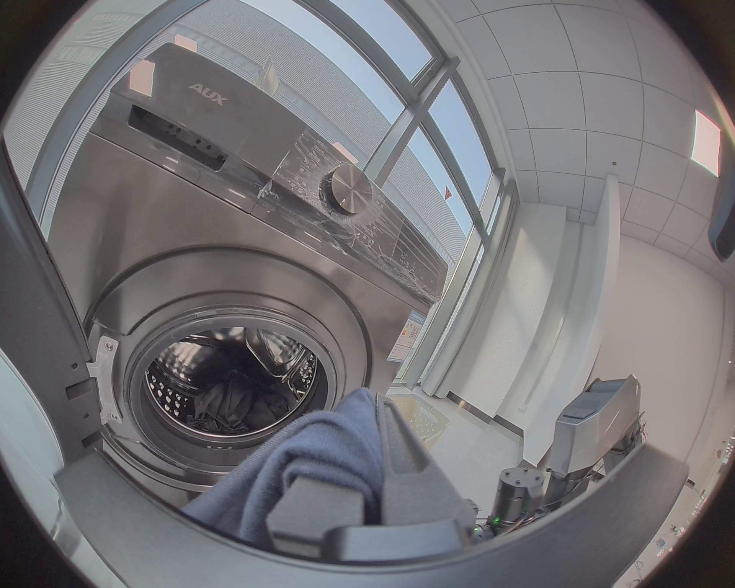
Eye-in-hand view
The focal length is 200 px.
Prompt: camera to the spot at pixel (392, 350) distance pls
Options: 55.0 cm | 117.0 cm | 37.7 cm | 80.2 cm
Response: 37.7 cm

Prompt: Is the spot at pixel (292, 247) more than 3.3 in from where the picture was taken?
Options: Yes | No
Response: Yes

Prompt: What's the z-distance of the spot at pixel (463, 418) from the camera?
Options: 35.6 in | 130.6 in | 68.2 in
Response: 68.2 in

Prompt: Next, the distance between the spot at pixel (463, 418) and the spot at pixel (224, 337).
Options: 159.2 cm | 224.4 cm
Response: 224.4 cm

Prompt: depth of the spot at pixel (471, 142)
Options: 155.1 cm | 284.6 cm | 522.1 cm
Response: 155.1 cm

